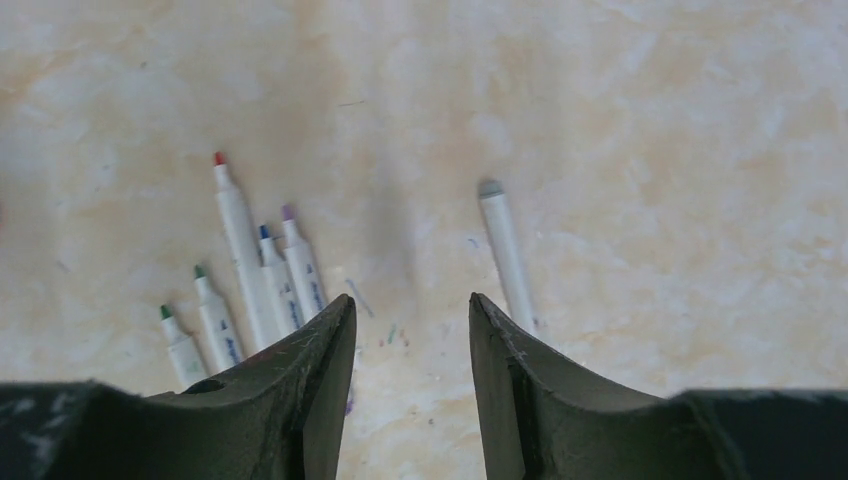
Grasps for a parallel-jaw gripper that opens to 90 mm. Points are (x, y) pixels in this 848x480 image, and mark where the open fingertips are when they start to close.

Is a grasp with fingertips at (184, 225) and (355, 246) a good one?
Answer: Yes

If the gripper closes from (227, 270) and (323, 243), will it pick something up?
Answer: Yes

